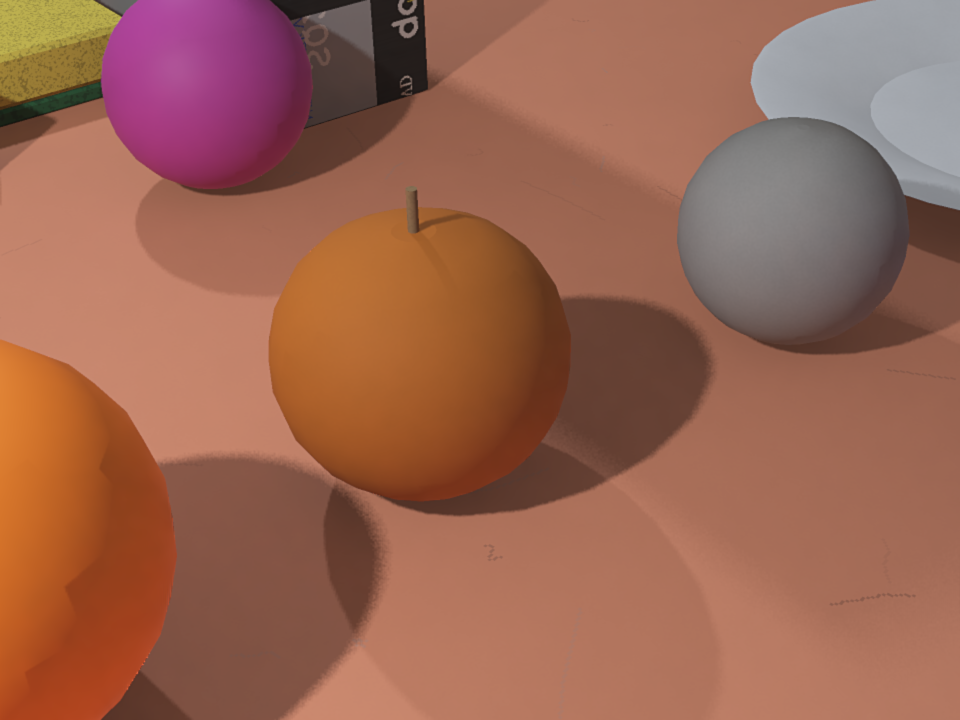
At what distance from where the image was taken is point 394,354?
11.18 inches

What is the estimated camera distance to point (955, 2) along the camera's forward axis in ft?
1.794

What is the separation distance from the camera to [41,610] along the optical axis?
0.732 feet

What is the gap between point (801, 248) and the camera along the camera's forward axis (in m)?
0.336

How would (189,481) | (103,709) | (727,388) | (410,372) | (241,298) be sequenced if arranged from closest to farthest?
1. (103,709)
2. (410,372)
3. (189,481)
4. (727,388)
5. (241,298)

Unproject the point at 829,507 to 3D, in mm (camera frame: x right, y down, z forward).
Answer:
(80, 34, 318)

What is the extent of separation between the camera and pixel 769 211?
33.7 cm

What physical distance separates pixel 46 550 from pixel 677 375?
18.7 cm

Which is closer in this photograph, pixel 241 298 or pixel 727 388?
pixel 727 388

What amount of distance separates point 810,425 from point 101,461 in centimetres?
18.2

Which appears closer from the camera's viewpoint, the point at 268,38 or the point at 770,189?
the point at 770,189

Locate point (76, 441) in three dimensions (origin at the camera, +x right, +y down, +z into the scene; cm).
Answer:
(-6.9, 1.4, 23.6)

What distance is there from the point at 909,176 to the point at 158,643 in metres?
0.270

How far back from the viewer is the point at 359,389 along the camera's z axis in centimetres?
28.6

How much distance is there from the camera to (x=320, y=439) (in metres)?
0.298

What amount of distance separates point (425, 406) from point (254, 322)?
0.387 ft

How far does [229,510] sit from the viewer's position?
0.322 meters
